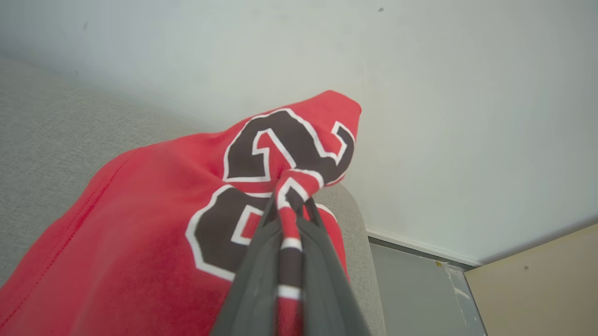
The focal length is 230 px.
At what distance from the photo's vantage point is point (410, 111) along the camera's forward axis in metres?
0.410

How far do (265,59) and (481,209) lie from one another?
0.644 meters

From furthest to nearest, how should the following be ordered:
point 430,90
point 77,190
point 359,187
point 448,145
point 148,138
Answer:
1. point 359,187
2. point 448,145
3. point 430,90
4. point 148,138
5. point 77,190

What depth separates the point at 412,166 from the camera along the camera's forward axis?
1.642 feet

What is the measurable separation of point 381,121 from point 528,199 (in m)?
0.475

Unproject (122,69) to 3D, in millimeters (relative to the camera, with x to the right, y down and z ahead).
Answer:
(-295, -193, 368)

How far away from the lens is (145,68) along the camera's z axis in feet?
1.207

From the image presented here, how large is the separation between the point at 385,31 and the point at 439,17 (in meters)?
0.072

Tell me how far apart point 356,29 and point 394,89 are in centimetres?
11.6

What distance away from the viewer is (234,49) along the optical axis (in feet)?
1.138

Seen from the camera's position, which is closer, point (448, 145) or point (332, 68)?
point (332, 68)

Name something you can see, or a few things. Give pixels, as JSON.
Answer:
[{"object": "beige panel", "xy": [537, 280]}, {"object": "garment", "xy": [139, 224]}]

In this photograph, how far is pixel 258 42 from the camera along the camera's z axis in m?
0.341

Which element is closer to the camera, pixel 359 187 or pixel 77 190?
pixel 77 190

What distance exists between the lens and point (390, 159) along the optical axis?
0.490m

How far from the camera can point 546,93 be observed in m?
0.365

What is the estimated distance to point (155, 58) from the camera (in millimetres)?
357

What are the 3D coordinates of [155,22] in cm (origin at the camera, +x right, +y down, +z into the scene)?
(-21.0, -23.7, 32.2)
